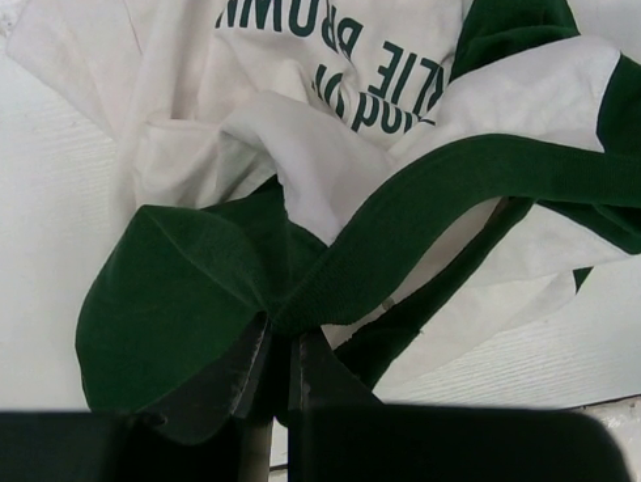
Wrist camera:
The depth at the point at (85, 138) is 0.30 metres.
Between the point at (574, 190) and the point at (5, 98), the distance is 0.30 metres.
The point at (5, 98) lies at roughly 0.28 metres from the camera.
In this image, the depth of the point at (374, 366) is roughly 0.18 metres.
From the viewpoint of this photo, the point at (406, 83) is 0.30 metres away.
The photo places the point at (20, 222) at a depth of 0.31 metres.
The direct distance between the point at (374, 366) and the point at (420, 170) works out to 0.07 metres.
